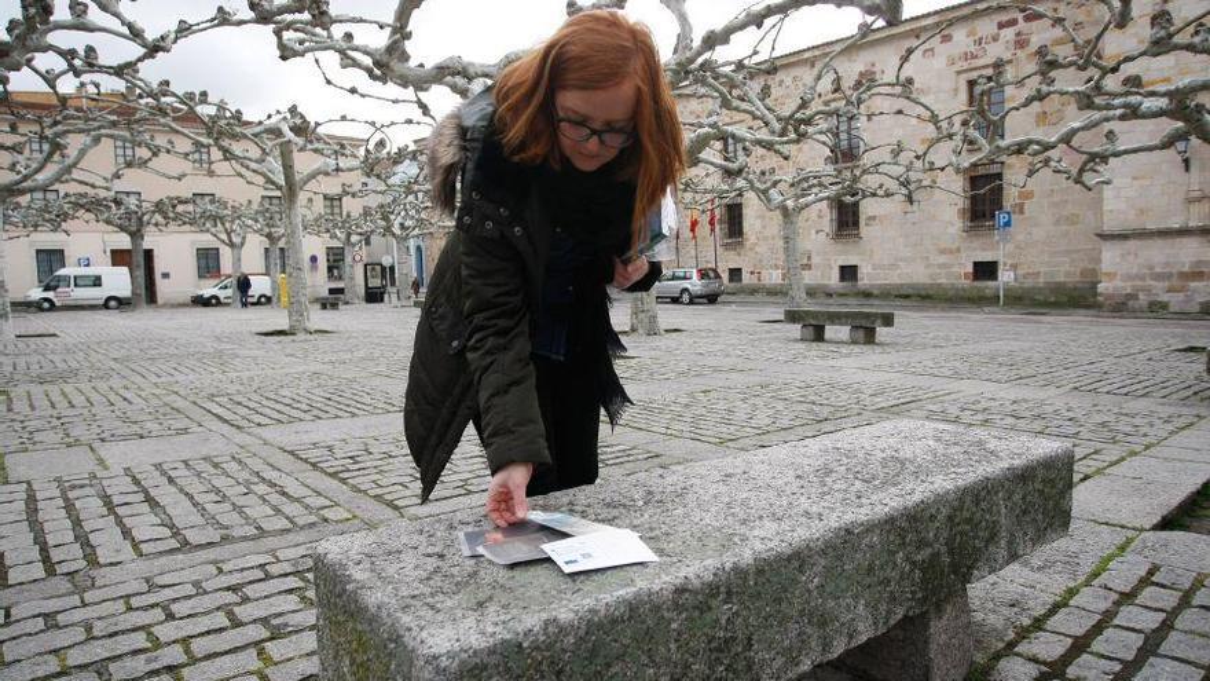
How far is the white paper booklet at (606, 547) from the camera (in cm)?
160.3
